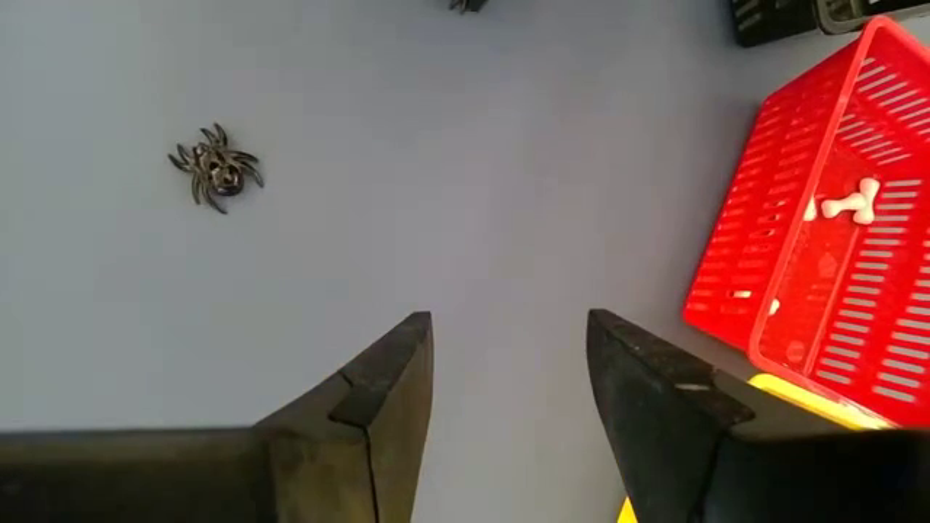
Q1. What's the remaining forward stroke to the white bone trinket located at [843, 205]?
(1) 6 in
(2) 4 in
A1. (1) 6 in

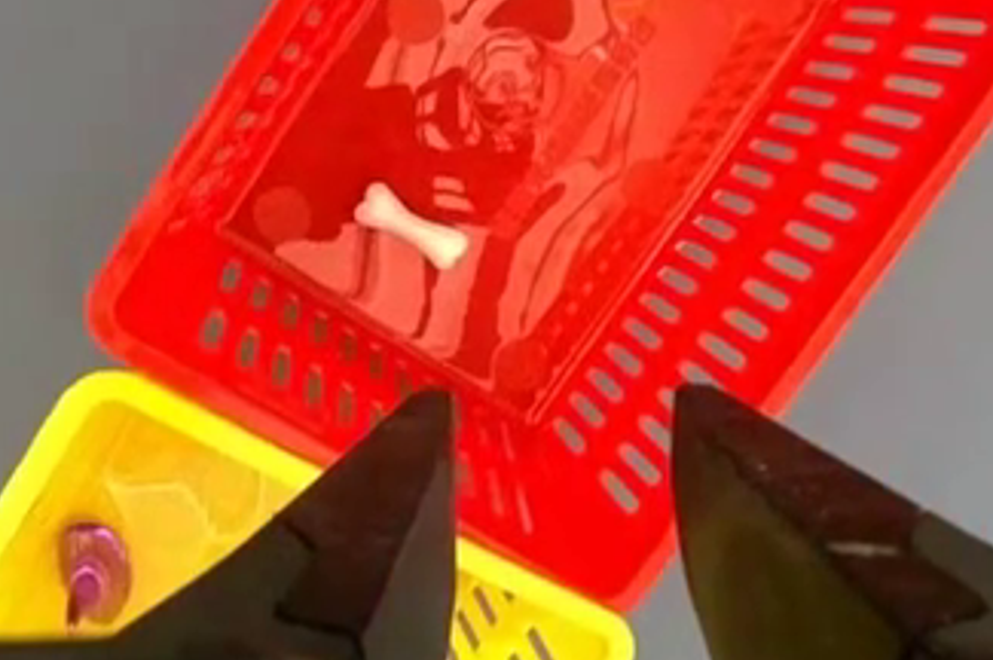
Q2. What's the remaining forward stroke to the small white bone?
(1) 9 in
(2) 19 in
(3) 4 in
(4) 42 in
A2. (3) 4 in

